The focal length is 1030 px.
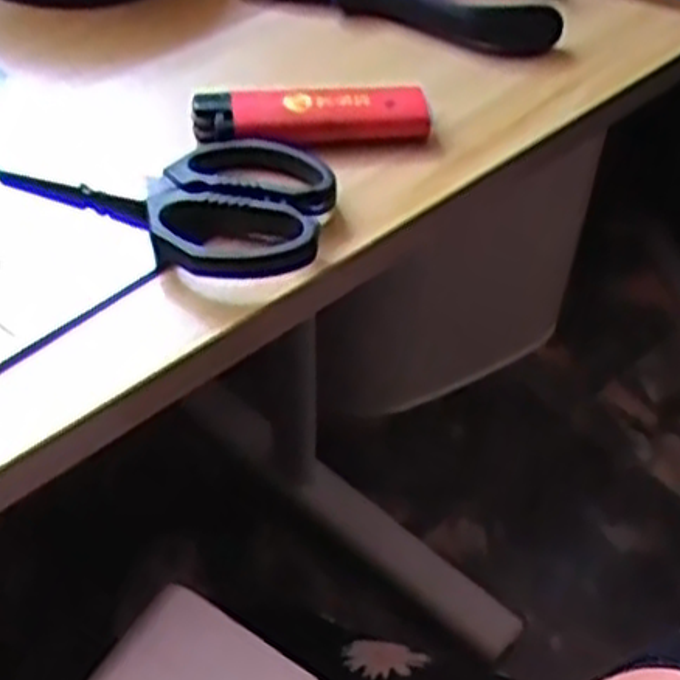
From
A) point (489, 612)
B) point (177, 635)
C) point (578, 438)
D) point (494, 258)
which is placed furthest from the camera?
point (578, 438)

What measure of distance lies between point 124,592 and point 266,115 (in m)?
0.89

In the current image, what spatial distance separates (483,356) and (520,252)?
20.2cm

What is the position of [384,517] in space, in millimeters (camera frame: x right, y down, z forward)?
(52, 209, 1200)

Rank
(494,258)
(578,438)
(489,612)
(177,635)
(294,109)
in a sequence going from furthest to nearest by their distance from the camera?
1. (578,438)
2. (494,258)
3. (489,612)
4. (177,635)
5. (294,109)

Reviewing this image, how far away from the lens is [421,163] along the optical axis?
1.126ft

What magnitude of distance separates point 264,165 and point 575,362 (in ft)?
3.68

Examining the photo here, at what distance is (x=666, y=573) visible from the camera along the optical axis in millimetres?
1181

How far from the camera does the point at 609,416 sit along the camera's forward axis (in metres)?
1.39

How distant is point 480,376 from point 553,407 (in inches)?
4.34

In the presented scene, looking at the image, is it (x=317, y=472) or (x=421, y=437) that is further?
(x=421, y=437)

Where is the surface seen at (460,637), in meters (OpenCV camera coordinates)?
(0.132, 0.327, 1.114)

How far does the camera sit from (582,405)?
55.28 inches

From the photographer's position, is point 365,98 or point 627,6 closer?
point 365,98

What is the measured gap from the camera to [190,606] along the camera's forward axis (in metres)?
0.39

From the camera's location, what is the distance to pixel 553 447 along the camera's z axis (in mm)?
1351

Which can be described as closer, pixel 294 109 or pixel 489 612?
pixel 294 109

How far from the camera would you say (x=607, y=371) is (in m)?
1.41

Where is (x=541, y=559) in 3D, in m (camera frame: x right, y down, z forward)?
(0.241, 0.264, 1.212)

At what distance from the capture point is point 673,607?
1.14 metres

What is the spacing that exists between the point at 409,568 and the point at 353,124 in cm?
87.3

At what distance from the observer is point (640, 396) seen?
1392 mm

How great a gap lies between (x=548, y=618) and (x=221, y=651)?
85.9cm
